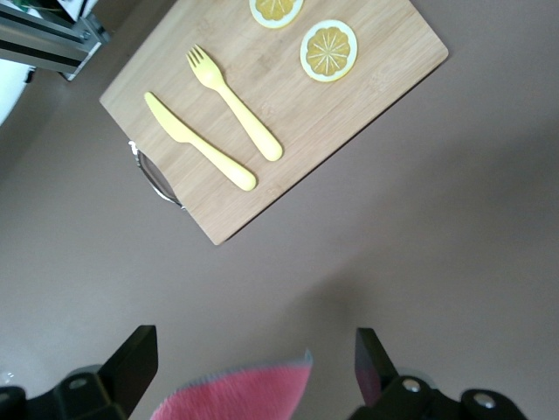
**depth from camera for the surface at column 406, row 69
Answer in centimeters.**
About 33.6cm.

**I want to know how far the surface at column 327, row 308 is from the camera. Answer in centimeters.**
About 41.9cm.

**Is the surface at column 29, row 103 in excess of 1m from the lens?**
No.

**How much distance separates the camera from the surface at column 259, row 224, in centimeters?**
About 41.9cm.

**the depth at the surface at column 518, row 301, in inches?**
About 14.3in.

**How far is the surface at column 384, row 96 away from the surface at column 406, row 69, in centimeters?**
About 3.2cm.

